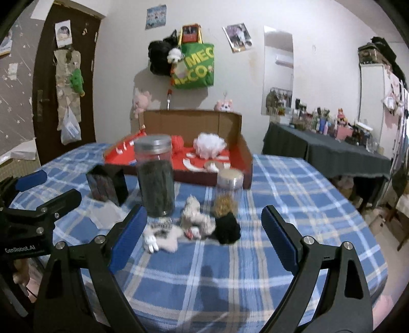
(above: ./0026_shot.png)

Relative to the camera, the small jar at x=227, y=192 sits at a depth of 23 cm.
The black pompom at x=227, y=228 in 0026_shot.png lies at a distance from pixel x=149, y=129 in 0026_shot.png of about 49 cm.
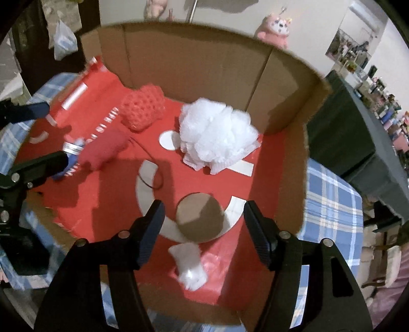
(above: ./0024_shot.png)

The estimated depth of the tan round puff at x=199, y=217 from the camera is 17 cm.
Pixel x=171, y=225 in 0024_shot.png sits 17 cm from the camera.
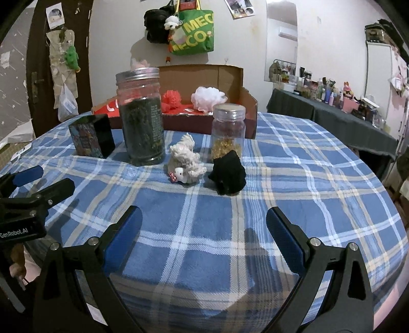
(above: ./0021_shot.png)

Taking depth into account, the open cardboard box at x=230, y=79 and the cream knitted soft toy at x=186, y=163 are 41 cm apart.
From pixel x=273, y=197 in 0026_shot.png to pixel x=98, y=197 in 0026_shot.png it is 36 cm.
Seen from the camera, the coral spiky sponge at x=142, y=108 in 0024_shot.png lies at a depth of 18 cm.
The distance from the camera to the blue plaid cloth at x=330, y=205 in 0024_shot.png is 20 cm.
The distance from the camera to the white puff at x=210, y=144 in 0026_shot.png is 47 cm.
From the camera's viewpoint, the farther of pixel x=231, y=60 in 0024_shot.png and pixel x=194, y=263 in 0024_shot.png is pixel x=231, y=60 in 0024_shot.png.
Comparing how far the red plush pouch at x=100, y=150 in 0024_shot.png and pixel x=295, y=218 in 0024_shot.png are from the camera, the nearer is pixel x=295, y=218 in 0024_shot.png.
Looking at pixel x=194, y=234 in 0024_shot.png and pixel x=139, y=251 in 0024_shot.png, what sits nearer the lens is pixel x=139, y=251 in 0024_shot.png.
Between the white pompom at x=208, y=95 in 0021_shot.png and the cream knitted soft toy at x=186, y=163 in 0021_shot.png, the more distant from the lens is the white pompom.
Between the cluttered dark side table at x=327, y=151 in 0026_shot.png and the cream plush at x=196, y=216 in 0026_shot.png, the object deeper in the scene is the cluttered dark side table.
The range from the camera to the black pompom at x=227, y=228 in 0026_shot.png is 20 cm.
